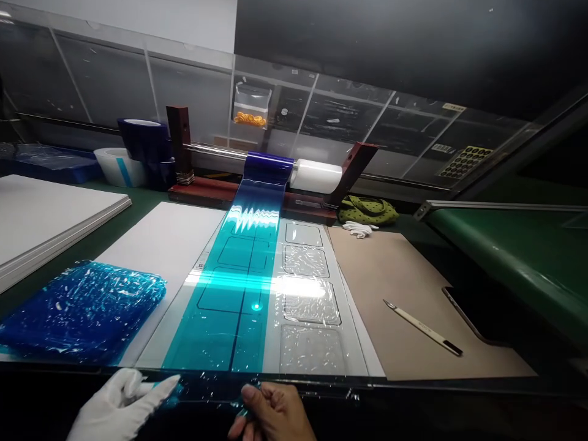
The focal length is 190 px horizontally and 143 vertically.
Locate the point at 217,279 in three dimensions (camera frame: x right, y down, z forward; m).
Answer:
(-0.163, 0.165, 0.386)

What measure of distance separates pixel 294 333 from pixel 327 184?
49.0 cm

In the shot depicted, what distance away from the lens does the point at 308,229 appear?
0.633m

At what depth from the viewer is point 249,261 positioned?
45.6cm

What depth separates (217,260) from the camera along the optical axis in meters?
0.432

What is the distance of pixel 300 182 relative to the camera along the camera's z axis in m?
0.578

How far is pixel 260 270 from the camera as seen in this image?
1.457 ft

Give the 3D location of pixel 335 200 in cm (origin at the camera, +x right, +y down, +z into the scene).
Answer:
(13.6, -9.0, 65.4)

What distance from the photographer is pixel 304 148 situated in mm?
697

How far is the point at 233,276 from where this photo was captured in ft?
1.335

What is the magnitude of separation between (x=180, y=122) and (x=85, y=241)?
1.460 ft

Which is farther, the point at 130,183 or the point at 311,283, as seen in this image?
the point at 130,183

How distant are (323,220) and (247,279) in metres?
0.327

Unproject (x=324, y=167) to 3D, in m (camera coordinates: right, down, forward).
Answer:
(0.087, -0.207, 0.571)

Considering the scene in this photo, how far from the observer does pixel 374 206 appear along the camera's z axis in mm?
799

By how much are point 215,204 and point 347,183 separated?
426mm

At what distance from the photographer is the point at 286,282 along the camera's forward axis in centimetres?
43.0

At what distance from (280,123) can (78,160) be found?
0.662 meters

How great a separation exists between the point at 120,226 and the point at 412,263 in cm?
82.2
